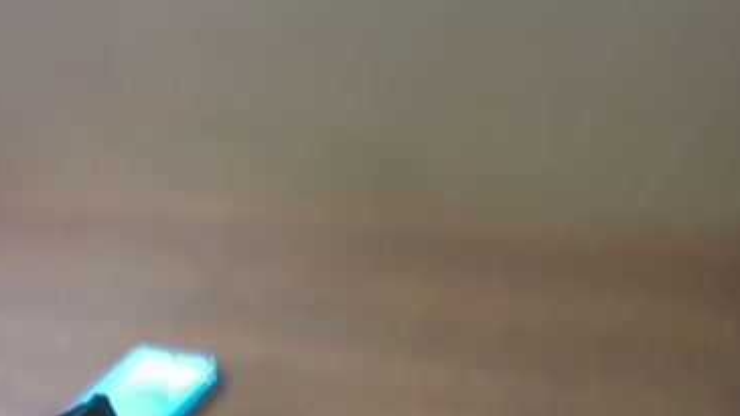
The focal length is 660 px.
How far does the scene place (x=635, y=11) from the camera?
538mm

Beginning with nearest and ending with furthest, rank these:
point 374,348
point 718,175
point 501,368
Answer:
point 501,368
point 374,348
point 718,175

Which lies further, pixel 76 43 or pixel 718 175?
pixel 76 43

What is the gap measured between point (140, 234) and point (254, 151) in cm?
14.0

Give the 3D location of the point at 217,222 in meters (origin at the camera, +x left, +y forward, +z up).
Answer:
(0.148, 0.674, -0.014)

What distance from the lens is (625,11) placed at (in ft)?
1.775

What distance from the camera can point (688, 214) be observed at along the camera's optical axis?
1.953 ft

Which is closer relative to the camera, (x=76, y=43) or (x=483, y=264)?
(x=483, y=264)

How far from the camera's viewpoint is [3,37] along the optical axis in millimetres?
745

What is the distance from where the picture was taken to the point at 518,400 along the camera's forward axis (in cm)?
39.2

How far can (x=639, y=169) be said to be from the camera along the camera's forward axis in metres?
0.592

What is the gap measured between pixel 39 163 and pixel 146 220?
0.665 feet

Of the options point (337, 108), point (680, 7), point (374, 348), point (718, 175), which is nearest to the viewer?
point (374, 348)

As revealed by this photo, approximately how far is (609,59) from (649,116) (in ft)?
0.210

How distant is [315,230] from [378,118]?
0.411ft

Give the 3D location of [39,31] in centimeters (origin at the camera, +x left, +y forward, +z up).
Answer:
(34.6, 72.8, 18.7)

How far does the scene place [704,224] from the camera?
23.02 inches

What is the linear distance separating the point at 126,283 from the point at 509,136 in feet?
1.188

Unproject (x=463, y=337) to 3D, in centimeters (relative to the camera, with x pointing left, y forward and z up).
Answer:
(-6.6, 45.7, -9.0)

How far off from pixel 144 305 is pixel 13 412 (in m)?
0.125

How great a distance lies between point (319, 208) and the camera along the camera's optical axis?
0.688m

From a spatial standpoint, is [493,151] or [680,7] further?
[493,151]

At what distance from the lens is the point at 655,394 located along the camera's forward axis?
0.383 metres
